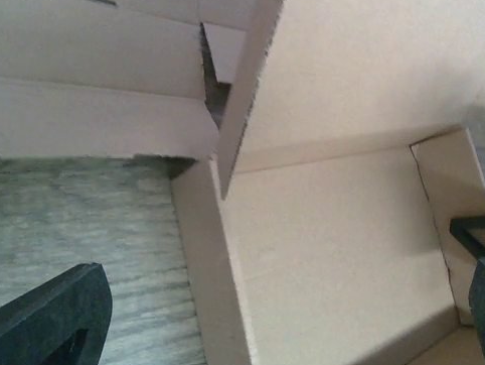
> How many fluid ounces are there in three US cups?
Three US cups contain 24 US fluid ounces.
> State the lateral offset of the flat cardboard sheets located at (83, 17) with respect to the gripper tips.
left by 0.131 meters
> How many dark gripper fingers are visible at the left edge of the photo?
One finger
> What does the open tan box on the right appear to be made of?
The box appears to be made of cardboard.
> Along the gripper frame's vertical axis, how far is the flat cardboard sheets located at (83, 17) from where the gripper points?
up by 0.038 meters
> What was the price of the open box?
The photo cannot show this.
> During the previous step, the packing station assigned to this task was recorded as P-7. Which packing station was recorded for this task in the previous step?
The packing station recorded for this task was P-7.
